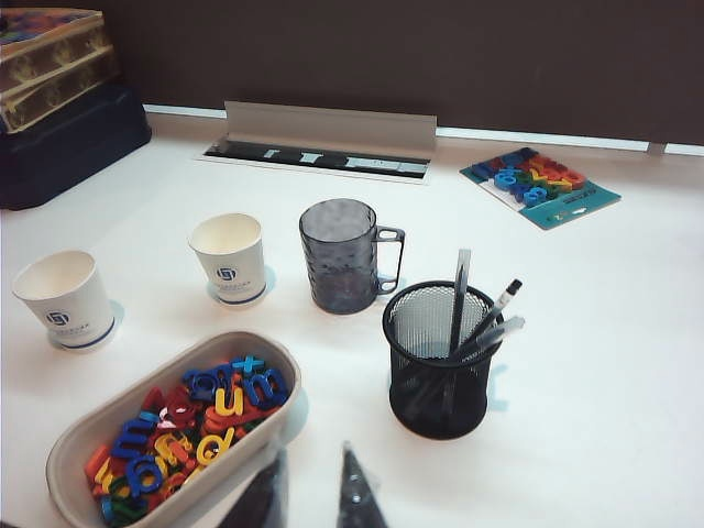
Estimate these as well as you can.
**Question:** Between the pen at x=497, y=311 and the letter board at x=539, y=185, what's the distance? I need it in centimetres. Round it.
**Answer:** about 37 cm

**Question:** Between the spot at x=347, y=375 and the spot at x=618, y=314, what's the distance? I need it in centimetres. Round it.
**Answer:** about 28 cm

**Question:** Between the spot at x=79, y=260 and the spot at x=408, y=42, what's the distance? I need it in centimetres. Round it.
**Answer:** about 53 cm

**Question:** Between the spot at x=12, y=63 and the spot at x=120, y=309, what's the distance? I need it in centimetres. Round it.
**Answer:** about 42 cm

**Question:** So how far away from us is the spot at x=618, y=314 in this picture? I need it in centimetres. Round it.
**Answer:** about 50 cm

